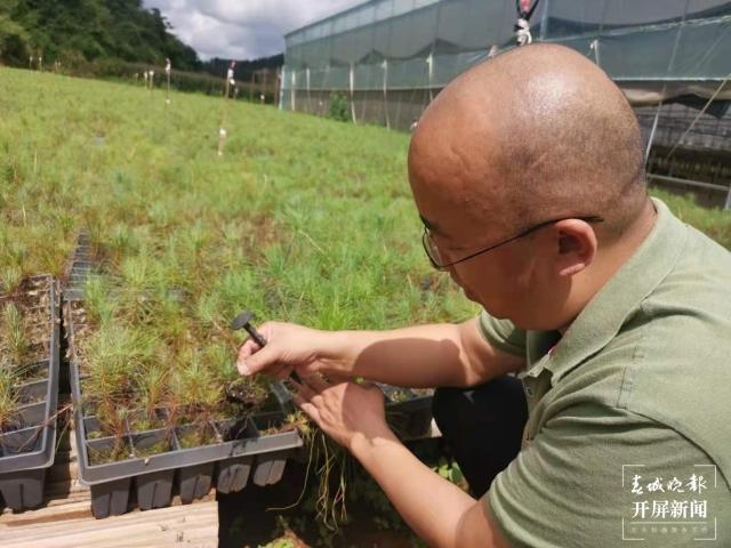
depth from camera for the shirt sleeve located at (503, 335)
Tell me briefly.
Answer:
Around 967 mm.
Taking depth into account, what's the distance between the dark trousers located at (482, 427) and the shirt sleeve located at (503, 335)? Tell me briefly.
Answer:
Just about 118 mm.
Quick one: depth of the dark trousers? Tell me briefly.
Answer:
Estimated at 1008 mm.
Depth check: which is nearer the camera, the black plastic seedling tray located at (177, 460) or pixel (498, 224)? Tell me briefly.
Answer:
It's pixel (498, 224).
Find the distance between pixel (432, 344) and the black plastic seedling tray located at (177, 460). Tell me briefly.
Answer:
Approximately 312 mm.
Pixel (358, 438) and the man's glasses: which of them is farther from the lens? Tell me briefly.
Answer:
Pixel (358, 438) sits farther back.
